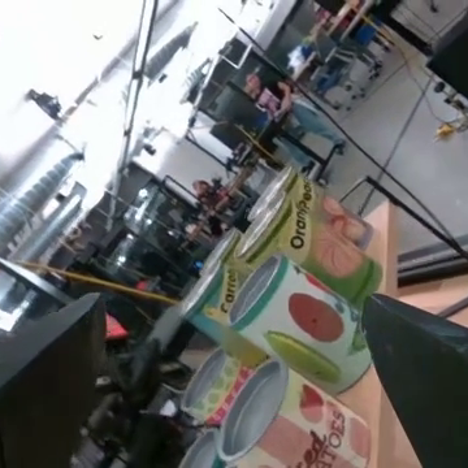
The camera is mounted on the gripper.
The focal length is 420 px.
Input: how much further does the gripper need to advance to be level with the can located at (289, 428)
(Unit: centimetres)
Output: 6.8 cm
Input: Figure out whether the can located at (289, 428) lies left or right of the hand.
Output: right
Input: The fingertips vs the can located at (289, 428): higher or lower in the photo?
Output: higher
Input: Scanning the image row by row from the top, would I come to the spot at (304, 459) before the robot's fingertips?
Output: no
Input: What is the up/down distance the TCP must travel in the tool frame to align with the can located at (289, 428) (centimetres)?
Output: 10.8 cm down
